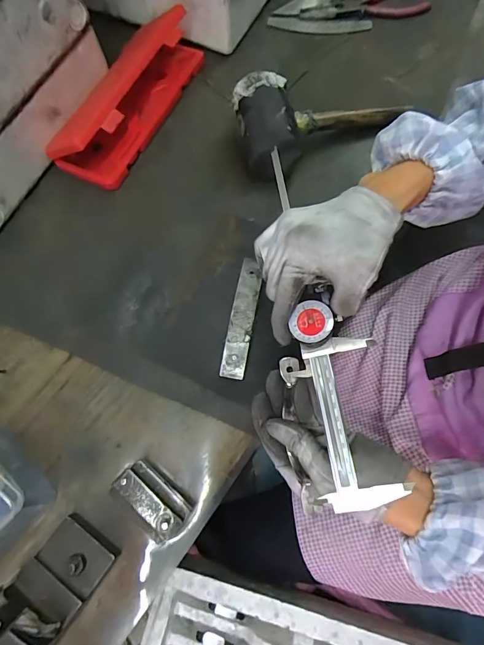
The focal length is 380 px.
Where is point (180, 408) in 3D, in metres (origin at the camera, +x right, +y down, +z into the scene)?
(-0.067, 0.093, 0.413)

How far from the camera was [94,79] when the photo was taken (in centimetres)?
52.5

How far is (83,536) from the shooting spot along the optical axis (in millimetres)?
356

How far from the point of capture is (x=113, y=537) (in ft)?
1.240

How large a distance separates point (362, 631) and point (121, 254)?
547 millimetres

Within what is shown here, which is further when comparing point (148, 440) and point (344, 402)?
point (344, 402)

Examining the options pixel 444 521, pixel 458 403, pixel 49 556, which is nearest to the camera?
pixel 444 521

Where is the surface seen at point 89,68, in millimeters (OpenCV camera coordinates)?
(-203, -339, 509)

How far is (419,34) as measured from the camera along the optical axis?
584 mm

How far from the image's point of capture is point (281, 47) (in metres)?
0.582

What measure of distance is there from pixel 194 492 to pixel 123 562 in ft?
0.302

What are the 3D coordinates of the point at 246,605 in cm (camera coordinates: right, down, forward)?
(0.6, 35.3, 47.7)

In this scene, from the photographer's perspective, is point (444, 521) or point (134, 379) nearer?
point (444, 521)

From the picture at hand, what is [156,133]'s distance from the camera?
520mm

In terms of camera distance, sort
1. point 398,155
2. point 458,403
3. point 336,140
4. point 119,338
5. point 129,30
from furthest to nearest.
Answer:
point 129,30, point 336,140, point 119,338, point 458,403, point 398,155

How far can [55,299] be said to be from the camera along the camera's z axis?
1.503 ft

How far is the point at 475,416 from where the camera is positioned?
378 mm

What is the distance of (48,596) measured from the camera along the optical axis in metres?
0.335

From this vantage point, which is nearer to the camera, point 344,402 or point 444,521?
point 444,521

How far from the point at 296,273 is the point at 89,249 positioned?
303mm

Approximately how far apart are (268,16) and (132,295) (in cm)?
50.5

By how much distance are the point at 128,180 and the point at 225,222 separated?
15.3 centimetres

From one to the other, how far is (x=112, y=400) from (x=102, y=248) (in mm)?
191
